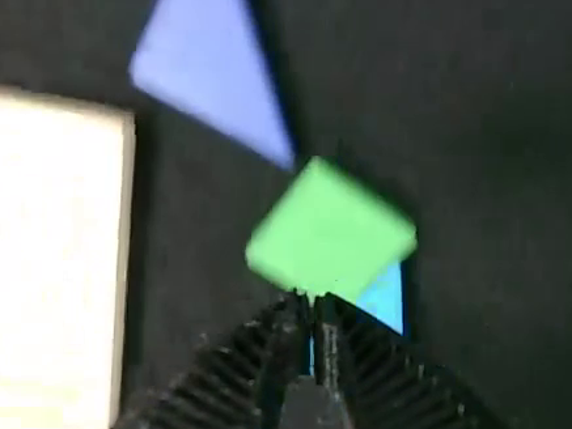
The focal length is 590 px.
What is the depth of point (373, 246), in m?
0.174
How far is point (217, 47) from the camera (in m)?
0.159
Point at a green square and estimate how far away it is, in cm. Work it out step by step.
Position in the image: (331, 236)
Edges: (276, 205), (375, 276)
Apparent size = √((375 − 276)² + (276 − 205)²) = 122 px
Actual size ≈ 3.6 cm
Depth = focal length × actual size / apparent size = 590 × 3.6 / 122 = 17.4 cm
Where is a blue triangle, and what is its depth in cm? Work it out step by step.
Position in the image: (200, 62)
Edges: (132, 80), (259, 41)
Apparent size = √((259 − 132)² + (80 − 41)²) = 133 px
Actual size ≈ 3.6 cm
Depth = focal length × actual size / apparent size = 590 × 3.6 / 133 = 16.0 cm
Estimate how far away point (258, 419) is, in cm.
9.4
